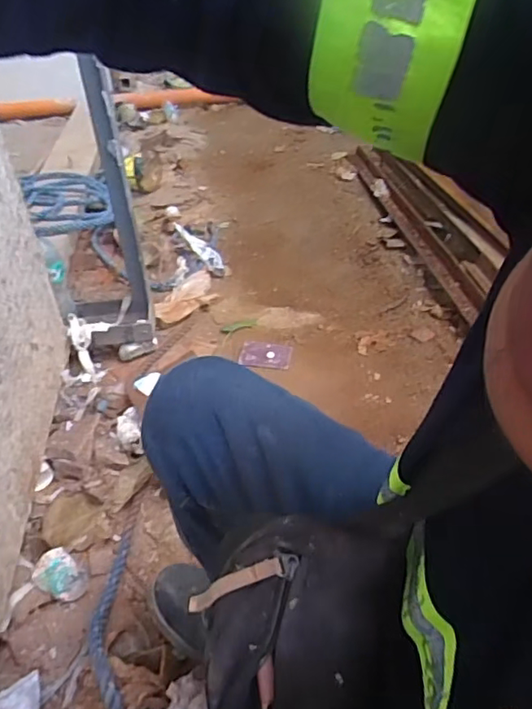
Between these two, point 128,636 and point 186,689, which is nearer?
point 186,689

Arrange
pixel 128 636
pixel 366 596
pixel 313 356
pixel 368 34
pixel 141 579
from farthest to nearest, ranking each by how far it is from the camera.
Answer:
pixel 313 356
pixel 141 579
pixel 128 636
pixel 366 596
pixel 368 34

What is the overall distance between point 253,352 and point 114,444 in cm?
41.9

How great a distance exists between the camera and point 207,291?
1.654 meters

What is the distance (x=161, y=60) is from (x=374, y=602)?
0.307 m

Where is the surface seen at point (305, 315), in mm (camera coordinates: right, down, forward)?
(108, -107, 1543)

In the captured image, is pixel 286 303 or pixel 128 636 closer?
pixel 128 636

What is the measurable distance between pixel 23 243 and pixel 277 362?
61.6 cm

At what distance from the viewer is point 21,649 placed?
0.851m

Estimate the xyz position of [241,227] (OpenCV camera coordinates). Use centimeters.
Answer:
(-8.8, -45.3, 201.7)

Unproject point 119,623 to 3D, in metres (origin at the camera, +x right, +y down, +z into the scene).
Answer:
(-0.214, 0.394, 0.829)

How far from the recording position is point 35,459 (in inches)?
40.20

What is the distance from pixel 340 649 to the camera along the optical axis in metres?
0.339

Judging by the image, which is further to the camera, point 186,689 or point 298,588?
point 186,689

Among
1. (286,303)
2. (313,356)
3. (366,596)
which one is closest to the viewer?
(366,596)

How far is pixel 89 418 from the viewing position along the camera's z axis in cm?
115.9

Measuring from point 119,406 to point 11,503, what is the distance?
14.89 inches

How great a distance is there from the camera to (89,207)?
2.066 metres

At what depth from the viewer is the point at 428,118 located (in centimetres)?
21.9

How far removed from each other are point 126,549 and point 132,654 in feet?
0.698

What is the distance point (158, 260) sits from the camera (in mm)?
1812

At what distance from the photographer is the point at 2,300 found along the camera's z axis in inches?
37.25

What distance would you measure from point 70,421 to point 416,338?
2.761 ft
